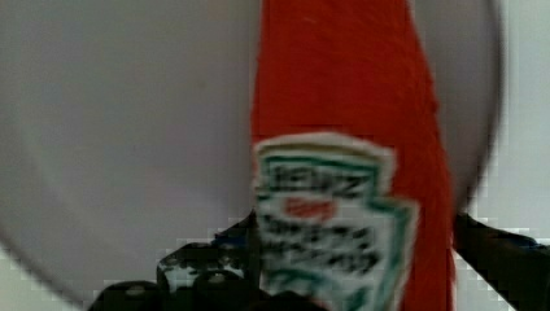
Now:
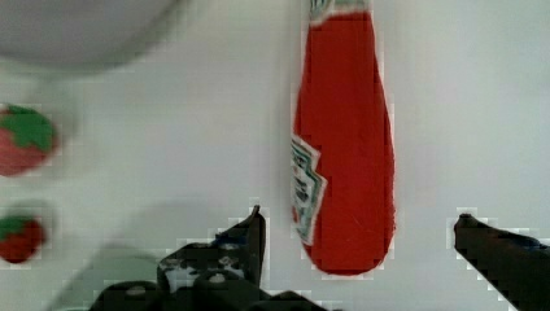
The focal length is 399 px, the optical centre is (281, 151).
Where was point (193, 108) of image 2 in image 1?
out of view
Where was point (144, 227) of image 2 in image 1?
out of view
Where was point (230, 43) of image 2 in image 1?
out of view
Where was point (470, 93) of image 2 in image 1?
out of view
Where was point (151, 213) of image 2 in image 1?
out of view
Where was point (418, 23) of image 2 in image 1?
out of view
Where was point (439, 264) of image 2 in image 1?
out of view
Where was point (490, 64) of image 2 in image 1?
out of view
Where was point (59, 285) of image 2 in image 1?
out of view
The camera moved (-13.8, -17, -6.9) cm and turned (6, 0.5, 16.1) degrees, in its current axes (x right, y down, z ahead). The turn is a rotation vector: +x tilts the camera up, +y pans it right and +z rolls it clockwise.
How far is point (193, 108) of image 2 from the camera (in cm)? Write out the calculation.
In image 1: out of view, so can't triangulate
Depth ≈ 29.7 cm
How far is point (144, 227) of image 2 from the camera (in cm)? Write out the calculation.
In image 1: out of view, so can't triangulate
Depth ≈ 28.2 cm
